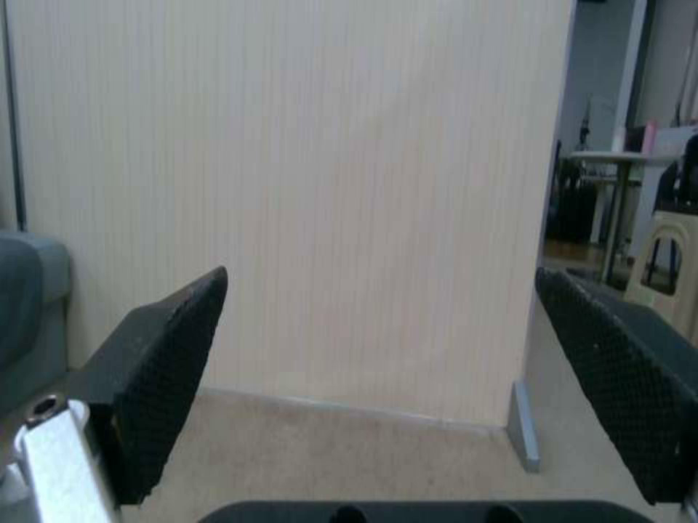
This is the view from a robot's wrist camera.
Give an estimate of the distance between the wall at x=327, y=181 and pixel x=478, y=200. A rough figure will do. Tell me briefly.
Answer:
My estimate is 35 cm.
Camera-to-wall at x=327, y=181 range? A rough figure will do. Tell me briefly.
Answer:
Around 84 cm.
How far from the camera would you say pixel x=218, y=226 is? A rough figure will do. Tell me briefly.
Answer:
It's about 88 cm away.
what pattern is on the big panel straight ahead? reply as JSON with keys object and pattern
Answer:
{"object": "panel", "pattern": "fine vertical stripes"}
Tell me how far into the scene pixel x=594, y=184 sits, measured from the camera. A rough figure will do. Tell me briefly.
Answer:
Maybe 479 cm.
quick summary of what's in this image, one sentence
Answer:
A gripper's two dark fingers face a large cream partition panel standing on a beige floor, with part of a grey-blue padded seat on the left and a round table and beige stool in the room on the right.
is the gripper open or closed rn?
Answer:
The gripper is open.
